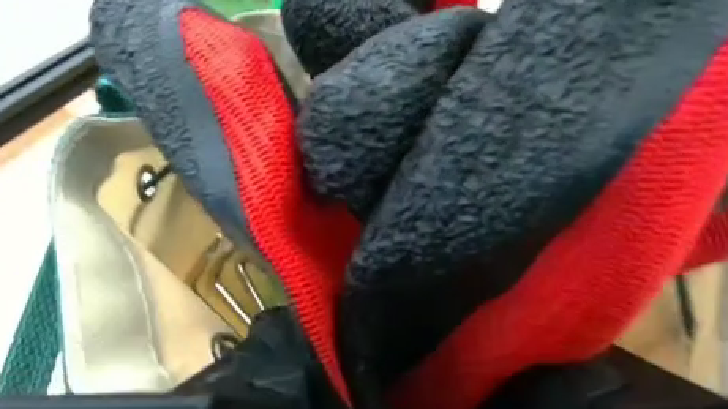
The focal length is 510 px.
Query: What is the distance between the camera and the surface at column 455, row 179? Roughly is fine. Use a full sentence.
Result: The camera sees the surface at column 455, row 179 at a depth of 0.06 meters.
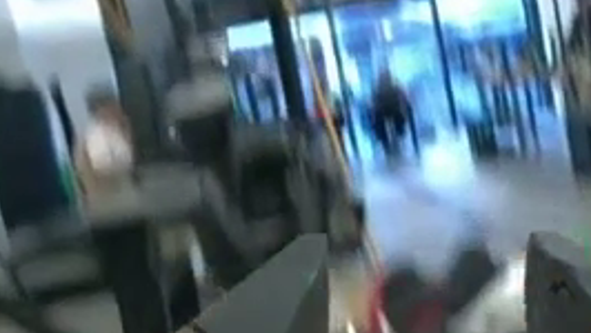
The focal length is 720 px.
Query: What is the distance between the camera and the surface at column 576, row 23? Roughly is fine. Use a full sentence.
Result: The camera sees the surface at column 576, row 23 at a depth of 5.20 meters.
